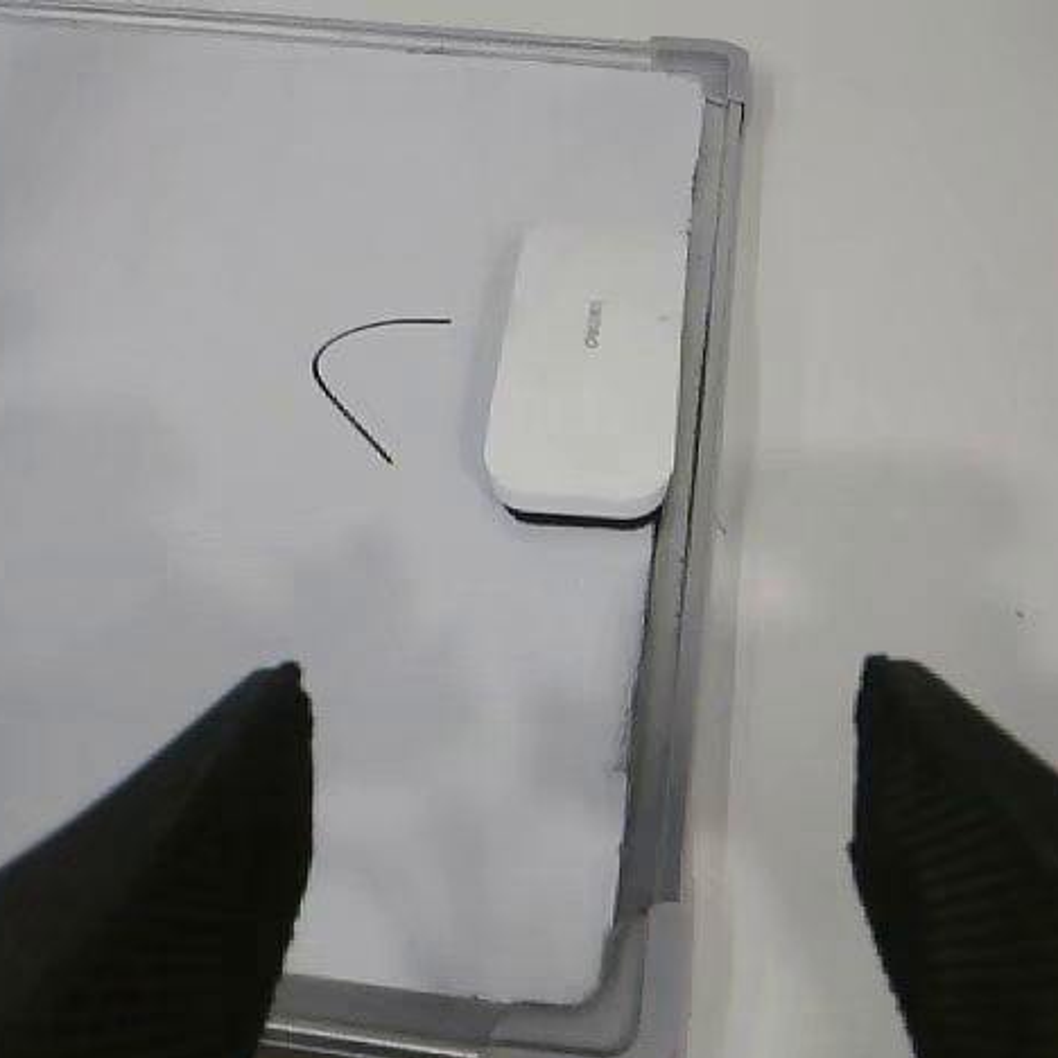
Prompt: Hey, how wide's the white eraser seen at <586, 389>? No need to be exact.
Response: Approximately 6 cm

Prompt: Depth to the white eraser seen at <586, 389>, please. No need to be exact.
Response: Approximately 37 cm

